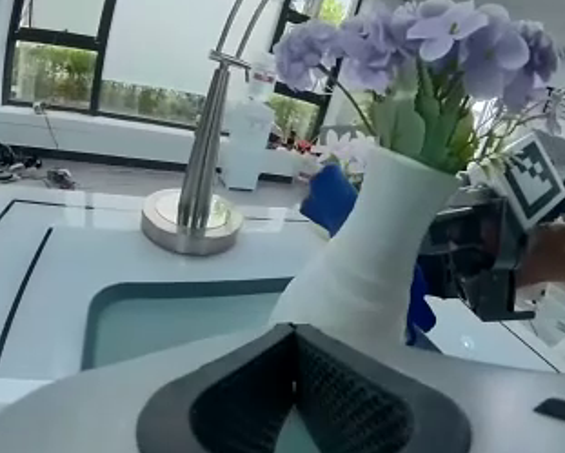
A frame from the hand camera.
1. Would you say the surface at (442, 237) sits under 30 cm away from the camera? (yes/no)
yes
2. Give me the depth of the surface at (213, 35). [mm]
roughly 2412 mm
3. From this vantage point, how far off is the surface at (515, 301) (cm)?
roughly 20.4 cm
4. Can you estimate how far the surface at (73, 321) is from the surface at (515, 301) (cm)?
roughly 39.8 cm
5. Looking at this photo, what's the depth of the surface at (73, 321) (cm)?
roughly 21.4 cm
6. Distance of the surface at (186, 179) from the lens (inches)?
roughly 14.6 in
